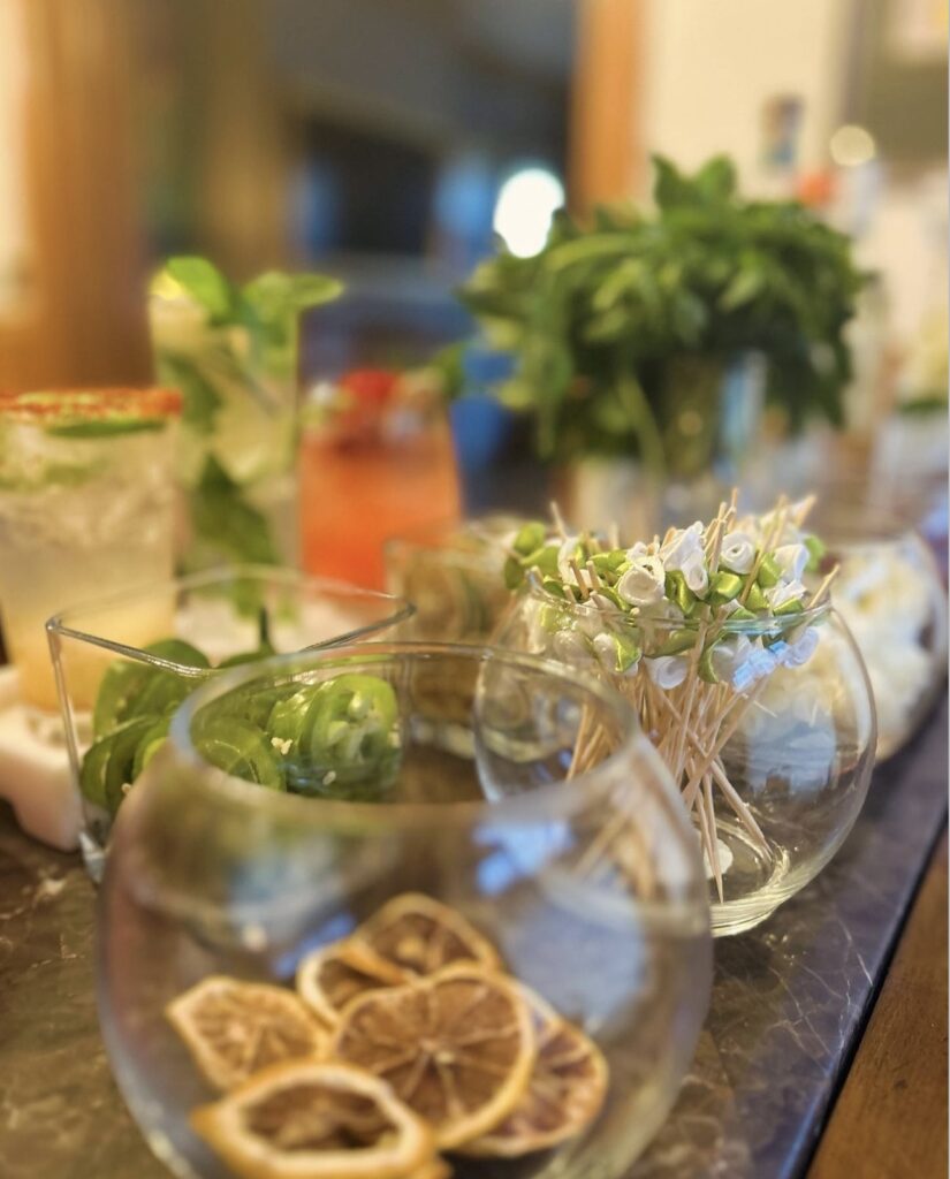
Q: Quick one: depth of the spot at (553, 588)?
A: 44.2 cm
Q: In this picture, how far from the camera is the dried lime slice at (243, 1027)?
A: 34.2 cm
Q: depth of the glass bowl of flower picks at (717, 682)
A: 42.0 cm
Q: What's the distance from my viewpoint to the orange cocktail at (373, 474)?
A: 74.3 cm
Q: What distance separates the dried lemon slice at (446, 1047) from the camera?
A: 33.9 cm
